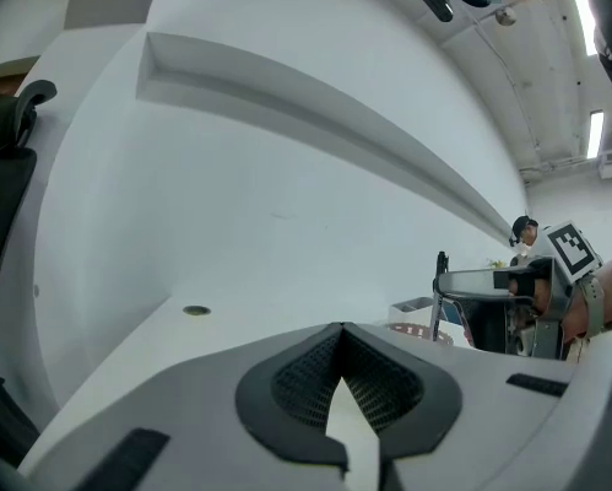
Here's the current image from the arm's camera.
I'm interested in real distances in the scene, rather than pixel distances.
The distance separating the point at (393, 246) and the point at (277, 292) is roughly 54.1 centimetres.
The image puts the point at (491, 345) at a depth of 13.7 centimetres.
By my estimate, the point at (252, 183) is 57.4 centimetres from the camera.
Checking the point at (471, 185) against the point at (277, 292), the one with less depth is the point at (277, 292).
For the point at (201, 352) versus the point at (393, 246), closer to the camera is the point at (201, 352).
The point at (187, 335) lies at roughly 31.8 centimetres from the camera.
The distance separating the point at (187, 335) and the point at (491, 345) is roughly 47.3 centimetres.
